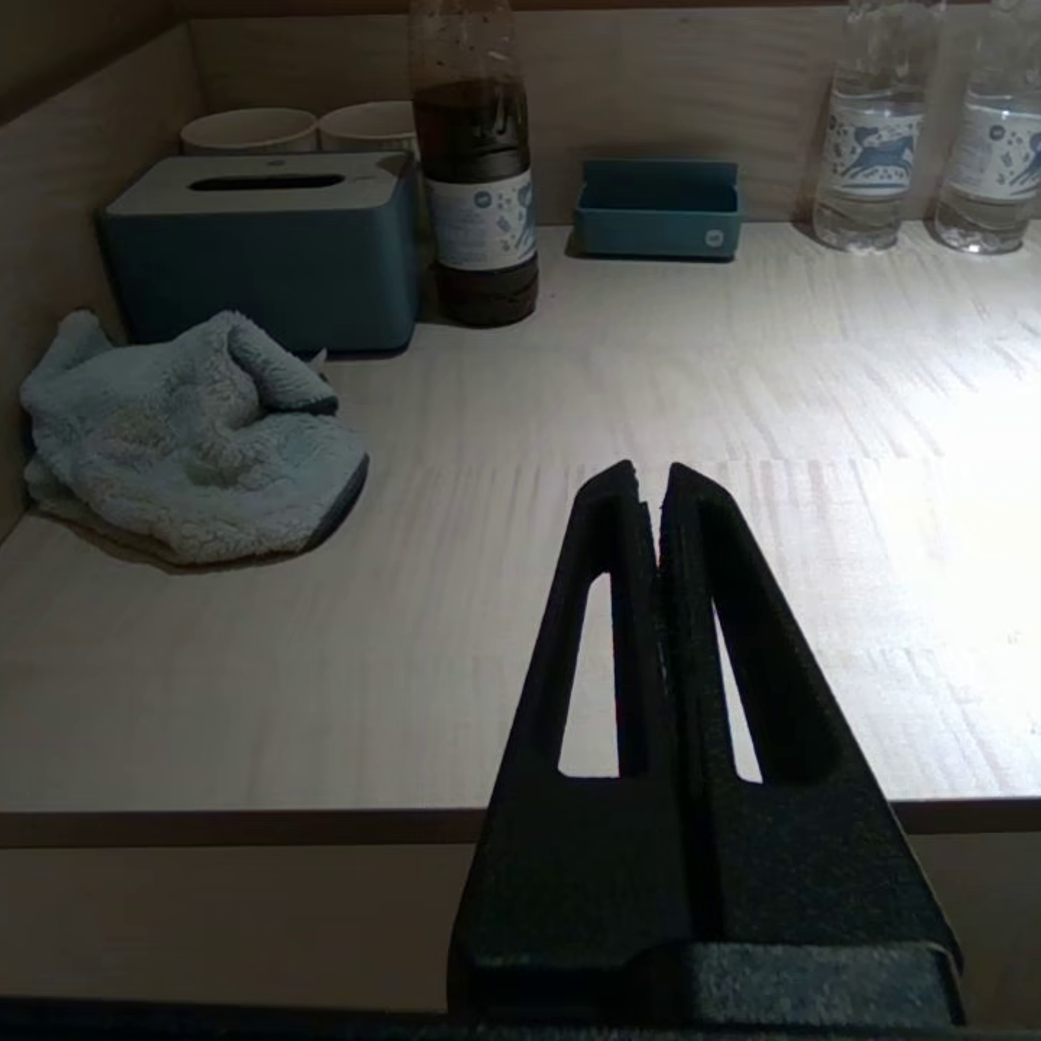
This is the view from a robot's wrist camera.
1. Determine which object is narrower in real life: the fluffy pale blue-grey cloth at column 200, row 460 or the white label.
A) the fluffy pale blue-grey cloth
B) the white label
B) the white label
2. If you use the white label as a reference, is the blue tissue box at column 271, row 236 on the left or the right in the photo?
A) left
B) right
A) left
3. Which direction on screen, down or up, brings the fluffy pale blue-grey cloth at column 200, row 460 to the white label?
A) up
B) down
A) up
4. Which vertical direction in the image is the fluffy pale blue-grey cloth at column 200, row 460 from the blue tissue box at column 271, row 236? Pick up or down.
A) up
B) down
B) down
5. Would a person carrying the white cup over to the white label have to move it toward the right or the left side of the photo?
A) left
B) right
B) right
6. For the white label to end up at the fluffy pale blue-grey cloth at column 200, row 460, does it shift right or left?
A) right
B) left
B) left
